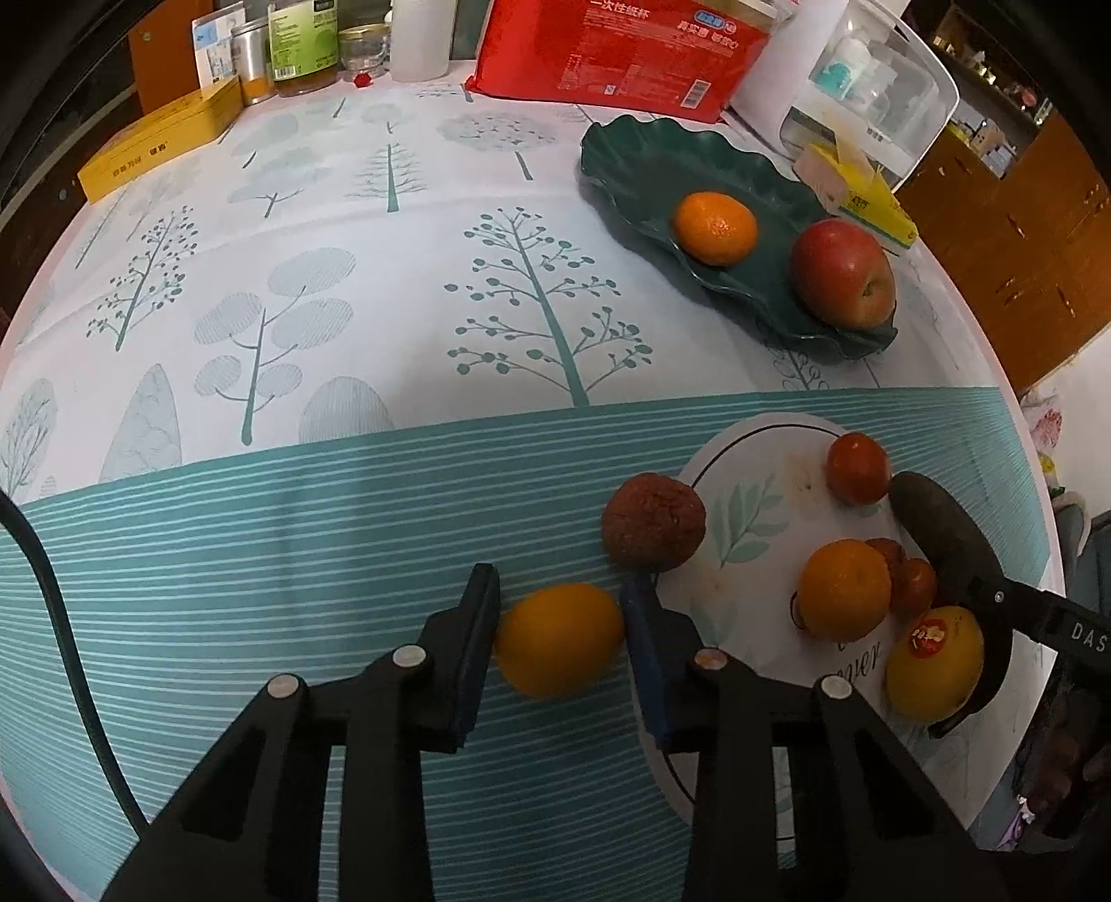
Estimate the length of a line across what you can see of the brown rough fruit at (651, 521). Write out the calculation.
Real size: about 3.2 cm
Opposite edges: (601, 518), (705, 525)
Apparent size = sqrt((705 - 601)^2 + (525 - 518)^2) = 104 px
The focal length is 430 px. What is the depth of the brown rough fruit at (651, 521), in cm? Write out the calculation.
Distance from the camera = focal length * real size / apparent size = 430 * 3.2 / 104 = 13.2 cm
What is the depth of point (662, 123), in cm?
24.8
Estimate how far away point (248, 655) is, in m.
0.103
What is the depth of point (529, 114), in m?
0.262
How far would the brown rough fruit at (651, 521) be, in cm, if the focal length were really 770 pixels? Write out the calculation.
Distance from the camera = focal length * real size / apparent size = 770 * 3.2 / 104 = 23.7 cm
